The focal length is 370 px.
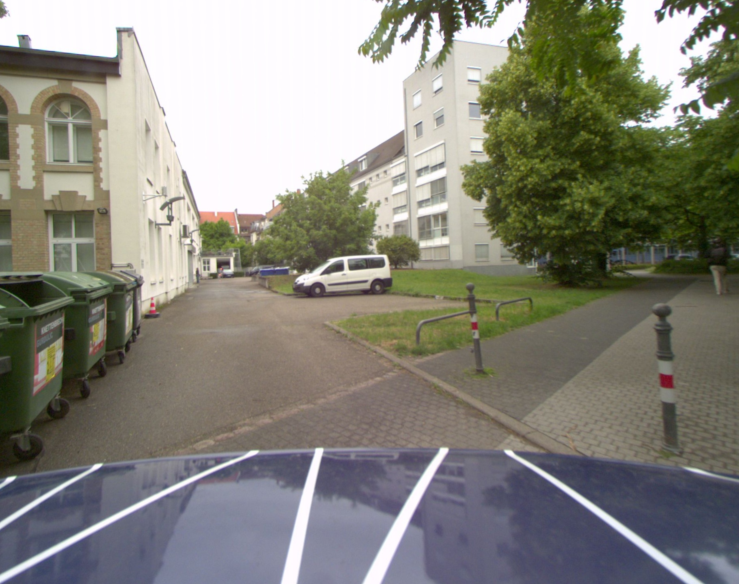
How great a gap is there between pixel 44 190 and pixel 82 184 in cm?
99

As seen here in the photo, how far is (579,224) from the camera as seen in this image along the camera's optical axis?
50.0ft

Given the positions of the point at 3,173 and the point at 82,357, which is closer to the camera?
the point at 82,357

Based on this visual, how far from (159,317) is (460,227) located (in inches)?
1039

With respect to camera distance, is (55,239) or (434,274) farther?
(434,274)

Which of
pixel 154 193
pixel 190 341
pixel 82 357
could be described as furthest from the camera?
pixel 154 193

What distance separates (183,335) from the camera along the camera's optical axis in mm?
8178

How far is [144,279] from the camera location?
35.9ft

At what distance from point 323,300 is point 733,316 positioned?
12227 mm

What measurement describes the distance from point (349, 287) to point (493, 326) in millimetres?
10151

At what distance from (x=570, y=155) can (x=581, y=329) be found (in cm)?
1056

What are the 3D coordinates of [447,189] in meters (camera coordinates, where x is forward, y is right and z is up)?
(33.22, 6.67, 9.14)

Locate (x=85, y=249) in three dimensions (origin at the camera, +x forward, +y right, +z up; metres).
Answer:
(10.35, -8.88, 1.30)

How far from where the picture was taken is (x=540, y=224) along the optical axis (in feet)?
50.0

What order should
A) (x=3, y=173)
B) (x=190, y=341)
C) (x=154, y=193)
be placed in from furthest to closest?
(x=154, y=193), (x=3, y=173), (x=190, y=341)

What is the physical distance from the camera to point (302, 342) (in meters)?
7.59

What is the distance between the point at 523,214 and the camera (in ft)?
53.0

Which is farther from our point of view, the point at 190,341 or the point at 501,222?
the point at 501,222

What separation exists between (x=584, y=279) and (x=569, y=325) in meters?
10.1

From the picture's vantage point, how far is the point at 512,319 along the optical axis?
29.4ft

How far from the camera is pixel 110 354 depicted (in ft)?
16.6

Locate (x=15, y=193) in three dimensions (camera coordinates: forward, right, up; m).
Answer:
(8.96, -9.99, 2.73)

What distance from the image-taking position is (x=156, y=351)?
6.66 meters
